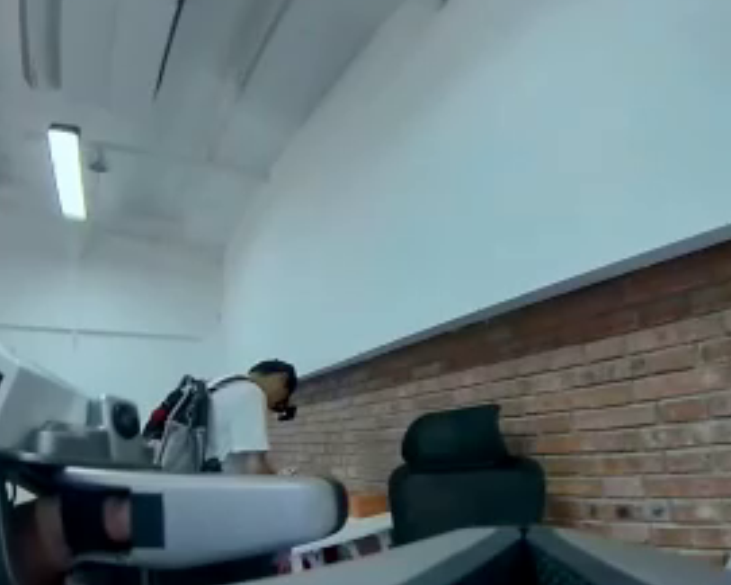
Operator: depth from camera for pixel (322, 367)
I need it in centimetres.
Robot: 198.7
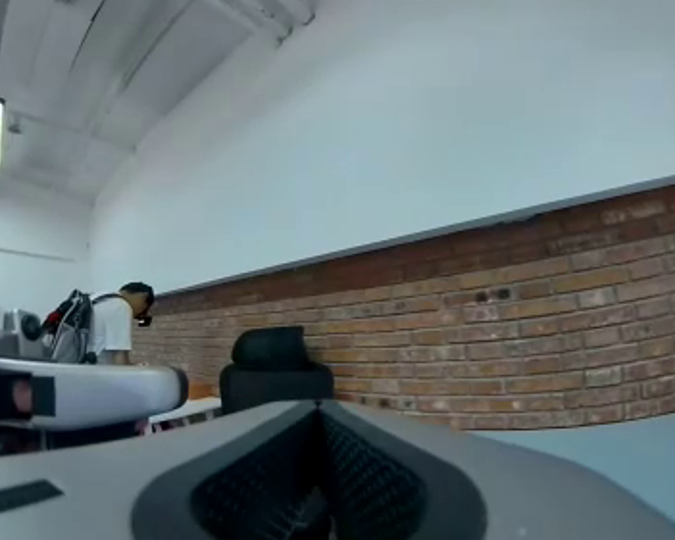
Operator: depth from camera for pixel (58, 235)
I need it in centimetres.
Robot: 290.6
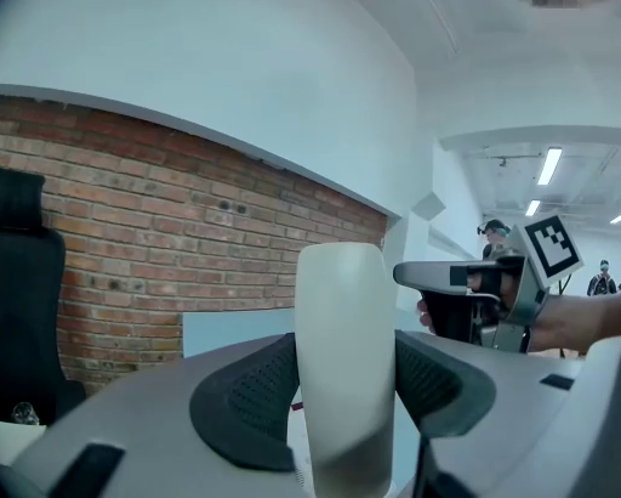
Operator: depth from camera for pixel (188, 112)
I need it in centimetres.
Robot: 46.8
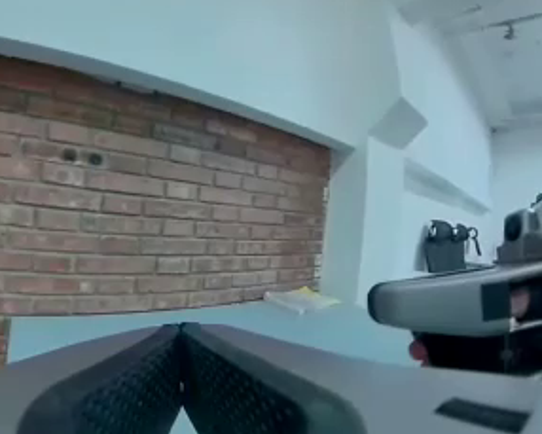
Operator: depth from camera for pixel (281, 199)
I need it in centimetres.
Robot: 119.0
